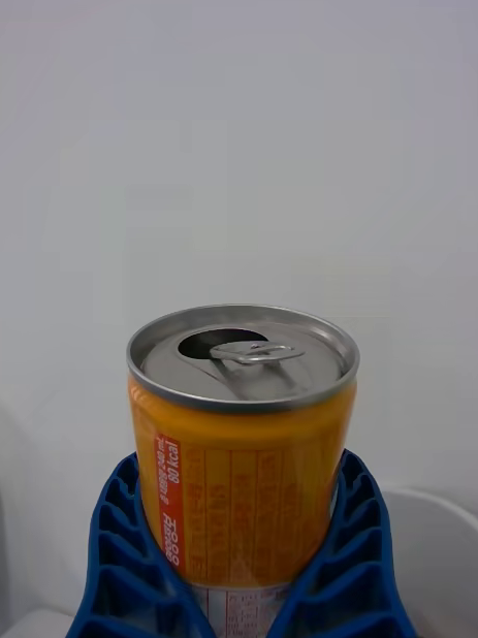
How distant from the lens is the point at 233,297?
0.356 m

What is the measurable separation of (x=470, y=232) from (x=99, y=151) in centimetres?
33.8

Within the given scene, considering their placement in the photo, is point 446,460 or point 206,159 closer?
point 446,460

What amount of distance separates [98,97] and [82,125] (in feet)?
0.110

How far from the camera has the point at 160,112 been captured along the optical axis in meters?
0.356

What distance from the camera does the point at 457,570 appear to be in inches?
11.09

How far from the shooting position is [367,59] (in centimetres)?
26.5

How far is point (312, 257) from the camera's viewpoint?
0.307 metres

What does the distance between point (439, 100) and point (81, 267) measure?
36.4cm

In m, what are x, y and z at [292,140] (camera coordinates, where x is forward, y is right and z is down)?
(0.298, 0.040, -0.132)

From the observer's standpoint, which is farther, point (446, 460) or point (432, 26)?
point (446, 460)

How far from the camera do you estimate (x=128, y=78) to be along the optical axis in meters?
0.366

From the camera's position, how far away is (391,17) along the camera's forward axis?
254 mm

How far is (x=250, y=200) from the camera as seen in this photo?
0.326 metres

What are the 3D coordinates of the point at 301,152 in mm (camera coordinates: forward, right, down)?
(296, 46, -123)

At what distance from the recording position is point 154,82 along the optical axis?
353 millimetres

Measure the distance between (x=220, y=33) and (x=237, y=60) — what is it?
2.7 centimetres

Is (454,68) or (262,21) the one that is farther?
(262,21)

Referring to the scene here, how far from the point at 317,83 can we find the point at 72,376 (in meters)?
0.404

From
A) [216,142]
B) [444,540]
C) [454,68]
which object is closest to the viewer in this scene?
[454,68]

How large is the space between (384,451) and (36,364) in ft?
1.392

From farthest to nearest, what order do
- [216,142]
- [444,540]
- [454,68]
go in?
[216,142] > [444,540] > [454,68]

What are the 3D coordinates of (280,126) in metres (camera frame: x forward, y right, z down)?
(0.302, 0.031, -0.144)
